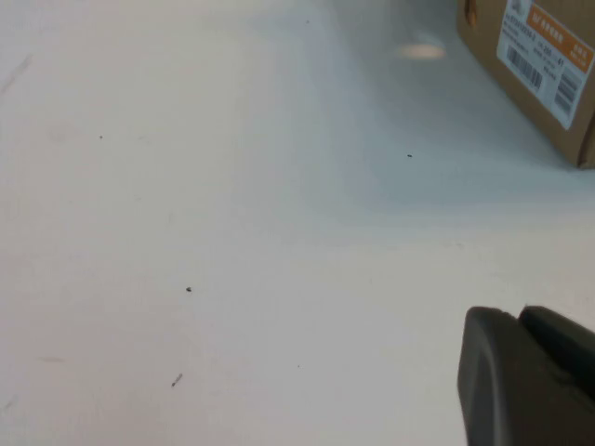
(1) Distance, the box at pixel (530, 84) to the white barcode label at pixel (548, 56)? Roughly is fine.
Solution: 1 inch.
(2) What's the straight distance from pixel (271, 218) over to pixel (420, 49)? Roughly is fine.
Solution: 10 inches.
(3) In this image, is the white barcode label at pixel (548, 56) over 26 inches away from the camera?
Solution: Nope.
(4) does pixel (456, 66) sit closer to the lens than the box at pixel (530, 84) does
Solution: Nope.
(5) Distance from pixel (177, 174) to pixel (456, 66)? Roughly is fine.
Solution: 10 inches.
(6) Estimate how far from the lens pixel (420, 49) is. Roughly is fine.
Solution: 19 inches.
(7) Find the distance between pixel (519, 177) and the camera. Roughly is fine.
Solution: 14 inches.
